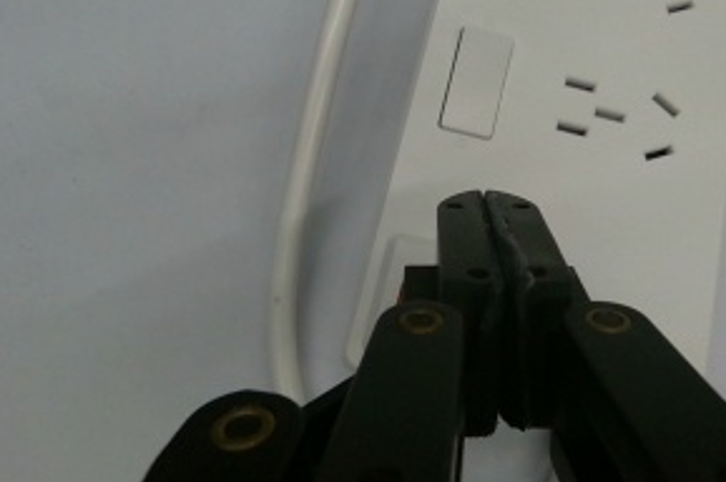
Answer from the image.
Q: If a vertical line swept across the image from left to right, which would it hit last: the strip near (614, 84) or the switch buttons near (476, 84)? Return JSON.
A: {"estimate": "the strip"}
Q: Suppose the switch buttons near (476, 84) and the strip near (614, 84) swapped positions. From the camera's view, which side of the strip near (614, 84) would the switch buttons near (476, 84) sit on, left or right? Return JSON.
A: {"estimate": "right"}
